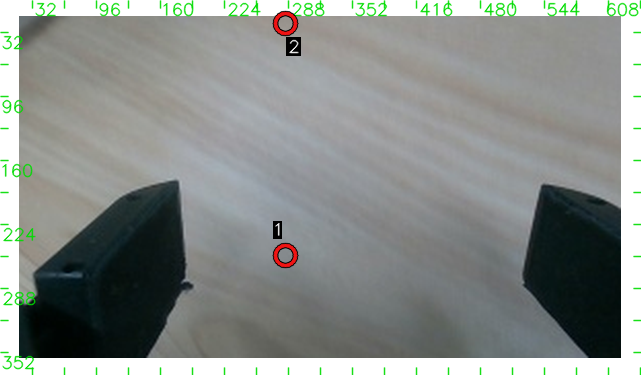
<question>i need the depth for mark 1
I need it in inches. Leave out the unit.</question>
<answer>5.1</answer>
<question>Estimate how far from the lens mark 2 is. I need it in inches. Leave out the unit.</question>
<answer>7.1</answer>
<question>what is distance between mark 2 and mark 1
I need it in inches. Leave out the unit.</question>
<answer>3.9</answer>
